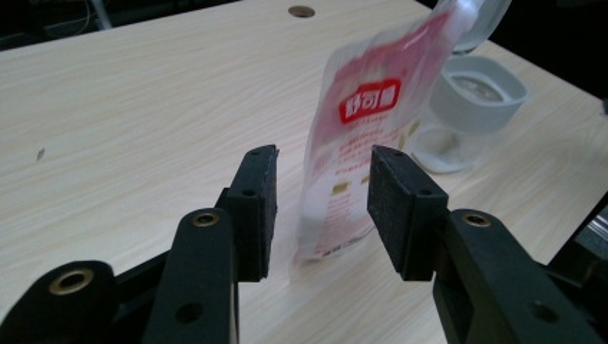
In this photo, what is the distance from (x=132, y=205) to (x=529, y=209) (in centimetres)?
40.5

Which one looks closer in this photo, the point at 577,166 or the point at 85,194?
the point at 85,194

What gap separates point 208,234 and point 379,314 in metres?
0.226

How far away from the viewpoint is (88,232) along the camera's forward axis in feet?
0.877

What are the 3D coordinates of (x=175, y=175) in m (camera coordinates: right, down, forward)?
(-0.129, 0.003, 0.313)

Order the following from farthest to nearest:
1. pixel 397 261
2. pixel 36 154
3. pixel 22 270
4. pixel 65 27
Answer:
pixel 65 27, pixel 36 154, pixel 22 270, pixel 397 261

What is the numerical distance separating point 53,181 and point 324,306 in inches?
10.94

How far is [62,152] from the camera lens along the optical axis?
316mm

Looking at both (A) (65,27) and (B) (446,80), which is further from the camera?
(A) (65,27)

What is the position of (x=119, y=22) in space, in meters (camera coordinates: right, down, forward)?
(-0.924, -0.752, 1.547)

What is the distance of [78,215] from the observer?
0.276 meters

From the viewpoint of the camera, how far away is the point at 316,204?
7.88 inches

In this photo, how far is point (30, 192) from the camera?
11.21 inches

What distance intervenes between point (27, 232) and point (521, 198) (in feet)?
1.577

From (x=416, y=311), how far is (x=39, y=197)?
0.349 metres

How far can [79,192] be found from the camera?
290mm

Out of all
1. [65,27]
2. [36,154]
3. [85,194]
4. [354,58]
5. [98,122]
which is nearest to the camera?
[354,58]

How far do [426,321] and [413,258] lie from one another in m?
0.206

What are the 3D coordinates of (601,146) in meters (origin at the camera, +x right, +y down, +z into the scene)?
(0.394, -0.034, 0.409)

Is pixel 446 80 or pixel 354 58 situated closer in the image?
pixel 354 58

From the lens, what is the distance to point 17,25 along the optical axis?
131.1cm

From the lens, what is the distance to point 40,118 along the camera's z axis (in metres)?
0.340

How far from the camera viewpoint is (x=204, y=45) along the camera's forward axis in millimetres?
463
